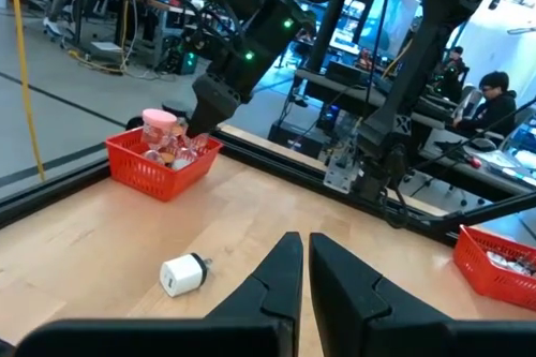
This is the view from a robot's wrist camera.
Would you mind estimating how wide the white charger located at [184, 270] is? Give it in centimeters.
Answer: 4.6
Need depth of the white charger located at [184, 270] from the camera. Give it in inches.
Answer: 12.8
